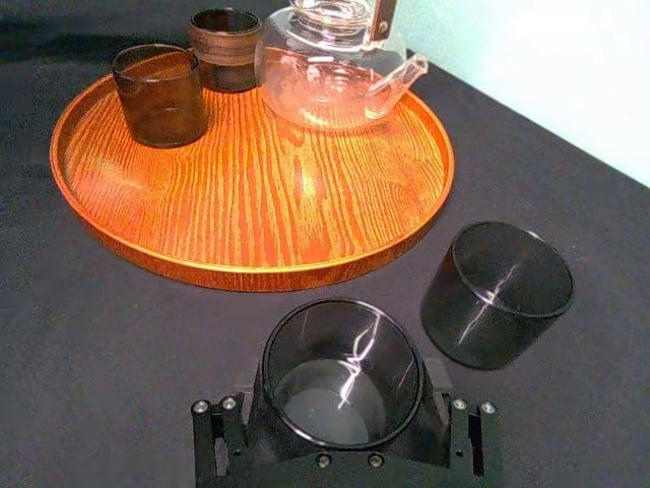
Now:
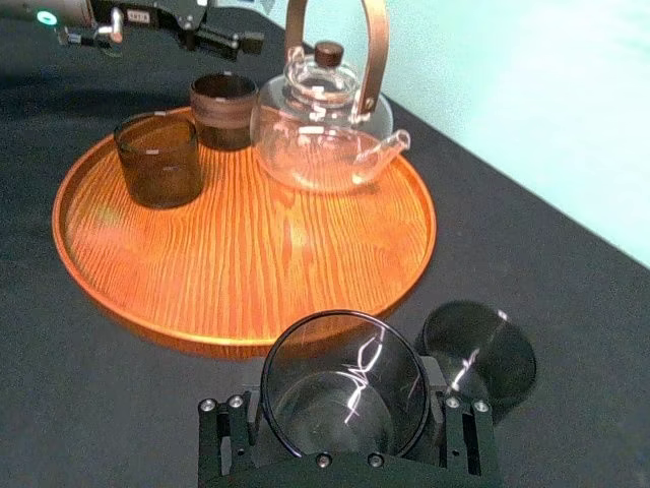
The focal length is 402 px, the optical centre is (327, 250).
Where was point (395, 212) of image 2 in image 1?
[410, 150]
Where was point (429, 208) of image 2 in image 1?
[445, 144]
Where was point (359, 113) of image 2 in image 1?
[371, 39]
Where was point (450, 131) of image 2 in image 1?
[463, 74]
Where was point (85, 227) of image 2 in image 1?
[86, 164]
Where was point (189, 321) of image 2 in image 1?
[200, 253]
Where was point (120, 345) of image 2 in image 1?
[128, 278]
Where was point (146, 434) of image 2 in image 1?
[160, 363]
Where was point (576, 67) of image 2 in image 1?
out of view
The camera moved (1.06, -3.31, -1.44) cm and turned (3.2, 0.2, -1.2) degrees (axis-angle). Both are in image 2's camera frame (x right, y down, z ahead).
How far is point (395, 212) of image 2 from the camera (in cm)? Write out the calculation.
In image 1: (410, 150)
Lens distortion: small
Corrected for the turn = (410, 150) rotated by (-3.2, -0.2, 1.2) degrees = (409, 175)
Disparity in y = 175 - 212 = -37 px
Pixels from centre = 175 - 250 = -75 px
Depth = (focal length * move down - pixels from centre * move ahead) / disparity = (402 * (-3.31) - (-75) * (-1.44)) / (-37) = (-1330.62 - 108) / (-37) = -1438.62 / (-37) = 38.9 cm
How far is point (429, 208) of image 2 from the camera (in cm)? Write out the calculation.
In image 1: (445, 144)
Lens distortion: small
Corrected for the turn = (445, 144) rotated by (-3.2, -0.2, 1.2) degrees = (444, 170)
Disparity in y = 170 - 208 = -38 px
Pixels from centre = 170 - 250 = -80 px
Depth = (focal length * move down - pixels from centre * move ahead) / disparity = (402 * (-3.31) - (-80) * (-1.44)) / (-38) = (-1330.62 - 115.2) / (-38) = -1445.82 / (-38) = 38.0 cm
